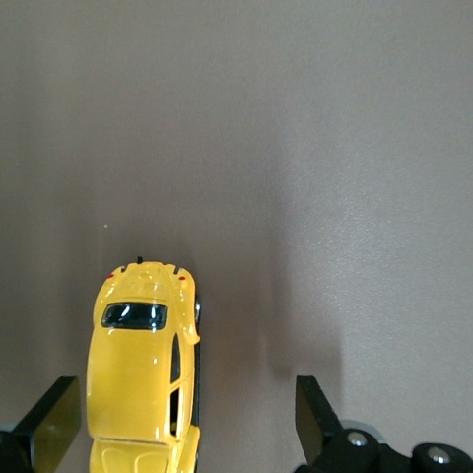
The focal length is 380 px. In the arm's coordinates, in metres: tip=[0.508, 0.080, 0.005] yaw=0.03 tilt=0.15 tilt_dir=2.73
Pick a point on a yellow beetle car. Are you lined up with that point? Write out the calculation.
Yellow beetle car: at (144, 354)
Spot straight below the gripper: (187, 385)
Gap right in the picture ~ -0.013 m
Gap up in the picture ~ 0.019 m
Picture right, in the arm's axes = (cos(yaw), sin(yaw)) = (cos(0.03), sin(0.03)) = (1.000, 0.030)
Picture up, in the arm's axes = (-sin(yaw), cos(yaw)) = (-0.030, 1.000)
Move = gap right * picture right + gap up * picture up = -0.013 * (1.000, 0.030) + 0.019 * (-0.030, 1.000) = (-0.014, 0.019) m
New position = tip + move = (0.508, 0.080) + (-0.014, 0.019) = (0.494, 0.099) m
Distance to move = sqrt((-0.014)**2 + 0.019**2) = 0.024 m
Lined up (within 0.02 m)? 0.024 >= 0.02, so no
